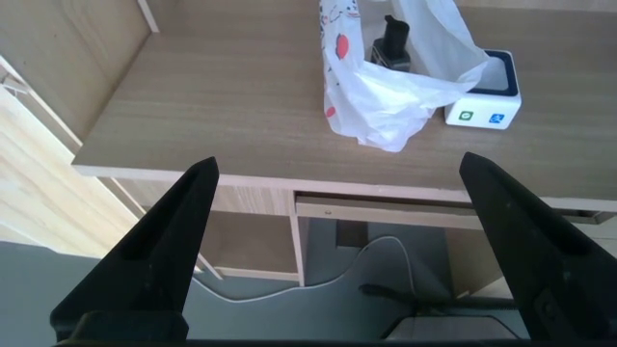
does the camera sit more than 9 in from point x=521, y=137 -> Yes
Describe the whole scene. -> A wooden desk is seen from above, between two black gripper fingers. A white plastic bag with a black object in it sits on the desktop beside a small white and dark blue box. Below the desk are an open shelf space, a pale cable and a grey floor.
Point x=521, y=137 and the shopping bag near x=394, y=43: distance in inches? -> 9.8 in
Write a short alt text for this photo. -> Gripper facing a wooden desk with a plastic bag
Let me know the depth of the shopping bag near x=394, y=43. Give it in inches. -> 16.5 in
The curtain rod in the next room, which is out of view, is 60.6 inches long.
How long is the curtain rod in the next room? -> 60.6 inches
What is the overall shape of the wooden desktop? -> Flat and rectangular
